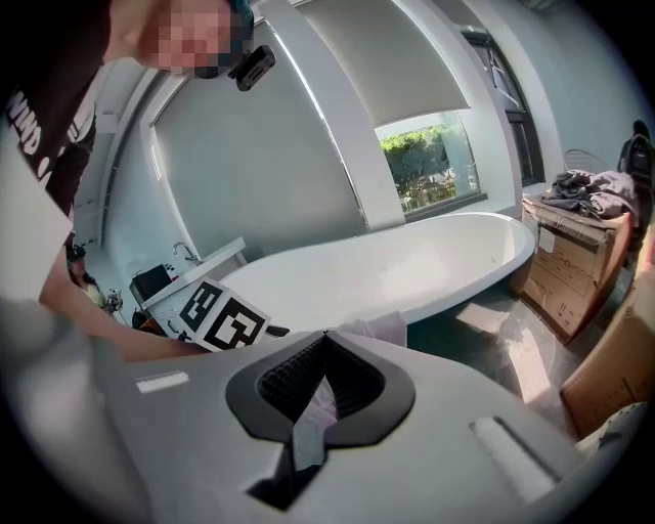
pixel of the cloth	x=379, y=329
distance camera to the surface at x=348, y=315	0.894 m
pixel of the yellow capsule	can't see any yellow capsule
